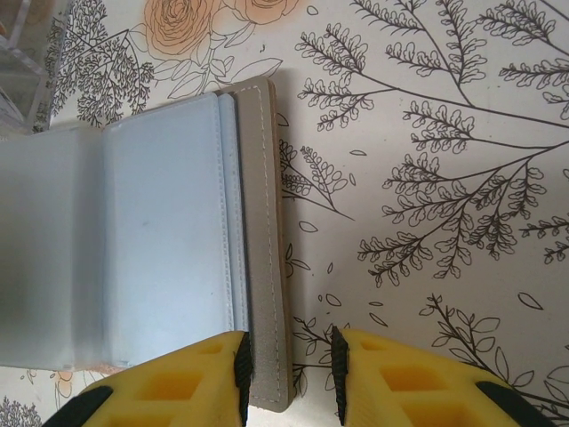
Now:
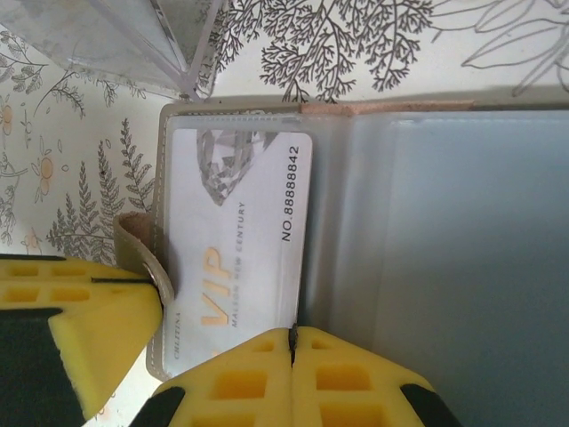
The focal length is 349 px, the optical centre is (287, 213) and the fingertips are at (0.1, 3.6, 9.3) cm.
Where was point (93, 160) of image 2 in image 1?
out of view
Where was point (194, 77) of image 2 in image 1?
[31, 124]
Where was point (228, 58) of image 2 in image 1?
[59, 106]
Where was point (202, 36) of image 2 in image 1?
[35, 97]
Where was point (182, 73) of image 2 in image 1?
[21, 123]
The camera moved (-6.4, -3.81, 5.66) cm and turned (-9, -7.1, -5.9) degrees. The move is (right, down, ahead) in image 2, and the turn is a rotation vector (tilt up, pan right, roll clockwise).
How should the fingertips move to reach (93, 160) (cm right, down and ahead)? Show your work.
Match in image 1: out of view, so can't triangulate
Depth by eye: about 15.7 cm
Right of the camera = (x - centre x) * depth / focal length = (93 - 287) * 15.7 / 349 = -8.7 cm
Down from the camera = (y - centre y) * depth / focal length = (160 - 213) * 15.7 / 349 = -2.4 cm
From the fingertips = (right, down, depth) - fingertips = (-8.7, -2.4, 15.7) - (0.1, 3.6, 9.3) = (-8.8, -6.0, 6.4) cm
Would the fingertips close on that exact spot? no
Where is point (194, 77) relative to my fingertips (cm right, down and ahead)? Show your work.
Match in image 1: (31, 124)
Lens distortion: small
Without the rotation = (31, 124) rotated by (9, 7.1, 5.9) degrees = (93, 49)
Disparity in x = 93 - 194 = -101 px
Pixels from centre = 93 - 287 = -194 px
Depth = (focal length * move right - pixels from centre * move ahead) / disparity = (349 * (-6.4) - (-194) * 5.66) / (-101) = (-2233.6 - (-1098.04)) / (-101) = -1135.56 / (-101) = 11.2 cm
Right of the camera = (x - centre x) * depth / focal length = (194 - 287) * 11.2 / 349 = -3.0 cm
Down from the camera = (y - centre y) * depth / focal length = (77 - 213) * 11.2 / 349 = -4.4 cm
From the fingertips = (right, down, depth) - fingertips = (-3.0, -4.4, 11.2) - (0.1, 3.6, 9.3) = (-3.1, -8.0, 1.9) cm
Would the fingertips close on that exact spot? no
